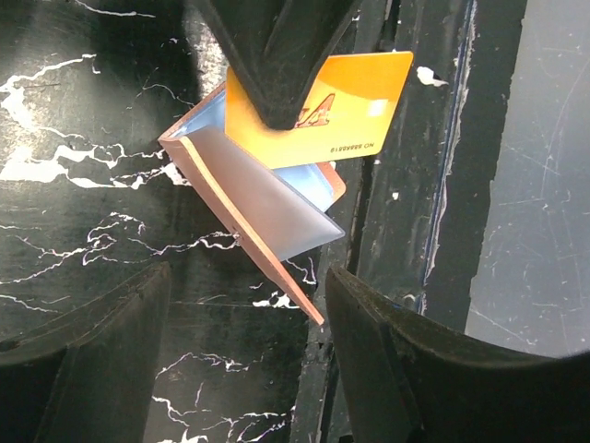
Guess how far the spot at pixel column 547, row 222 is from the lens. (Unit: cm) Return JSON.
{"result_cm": 38.7}
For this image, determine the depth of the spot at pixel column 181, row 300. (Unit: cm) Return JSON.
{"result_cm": 23.6}
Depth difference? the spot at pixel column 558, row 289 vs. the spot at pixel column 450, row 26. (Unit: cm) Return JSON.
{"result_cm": 9.8}
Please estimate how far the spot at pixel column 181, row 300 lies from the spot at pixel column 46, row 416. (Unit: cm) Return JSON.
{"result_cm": 18.3}
